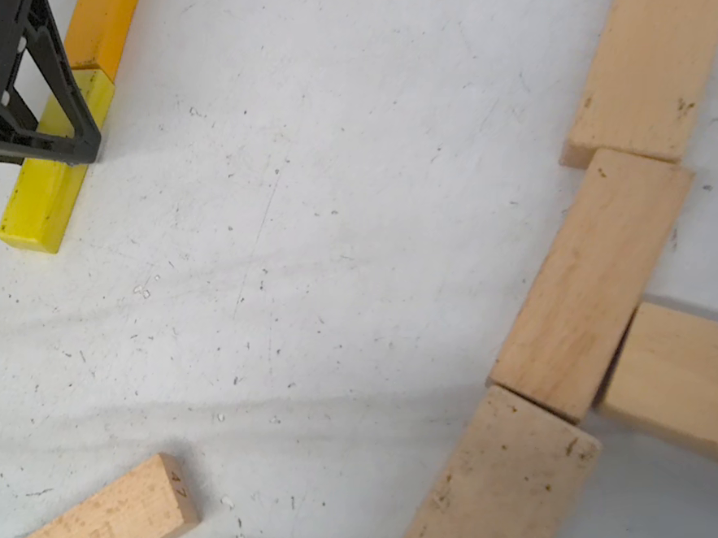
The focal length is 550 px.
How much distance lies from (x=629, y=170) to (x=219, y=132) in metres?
0.150

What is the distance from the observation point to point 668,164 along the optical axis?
195 millimetres

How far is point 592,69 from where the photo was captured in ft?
0.689

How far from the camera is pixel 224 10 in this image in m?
0.270

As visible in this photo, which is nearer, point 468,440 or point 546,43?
point 468,440

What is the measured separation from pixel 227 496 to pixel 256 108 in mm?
154

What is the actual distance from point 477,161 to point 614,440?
9.5 centimetres

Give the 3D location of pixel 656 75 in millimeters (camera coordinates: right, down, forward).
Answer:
(85, -54, 205)

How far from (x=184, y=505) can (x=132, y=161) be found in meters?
0.151

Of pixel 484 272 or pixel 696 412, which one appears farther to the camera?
pixel 484 272

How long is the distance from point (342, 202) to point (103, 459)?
0.132 meters

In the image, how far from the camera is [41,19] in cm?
19.3

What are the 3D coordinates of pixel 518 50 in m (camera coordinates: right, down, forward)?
(0.054, -0.075, 0.233)

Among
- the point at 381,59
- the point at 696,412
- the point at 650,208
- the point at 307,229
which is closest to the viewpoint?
the point at 696,412

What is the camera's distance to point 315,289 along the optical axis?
20.8 centimetres

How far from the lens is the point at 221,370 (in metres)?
0.201

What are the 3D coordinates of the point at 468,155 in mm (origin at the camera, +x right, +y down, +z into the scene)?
(35, -38, 220)

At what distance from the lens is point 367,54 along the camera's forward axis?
24.5 centimetres

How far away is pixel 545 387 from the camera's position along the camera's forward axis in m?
0.173

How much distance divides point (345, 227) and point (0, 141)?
5.41 inches

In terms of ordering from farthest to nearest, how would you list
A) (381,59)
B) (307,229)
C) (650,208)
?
(381,59) > (307,229) > (650,208)

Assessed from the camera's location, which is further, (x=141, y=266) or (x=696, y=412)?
(x=141, y=266)

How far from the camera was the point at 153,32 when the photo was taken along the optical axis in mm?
274
